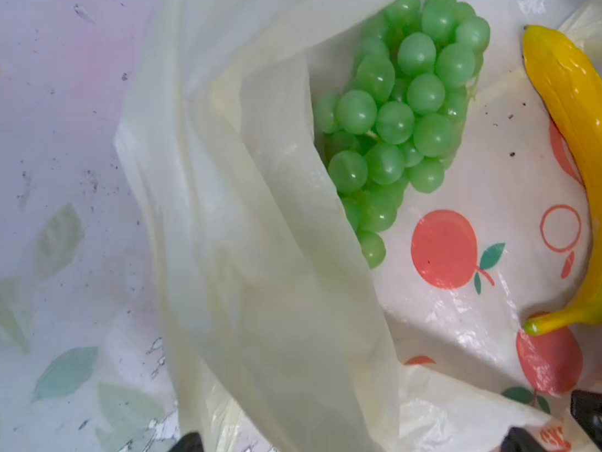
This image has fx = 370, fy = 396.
In the camera image, the yellow banana is absent from which side of the green bumpy round fruit near (x=356, y=107): right or left? Return JSON.

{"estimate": "left"}

If you guide a person facing the camera toward the yellow banana by clock directions, with 12 straight ahead, is it closer to 9 o'clock or 3 o'clock? Return JSON.

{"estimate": "9 o'clock"}

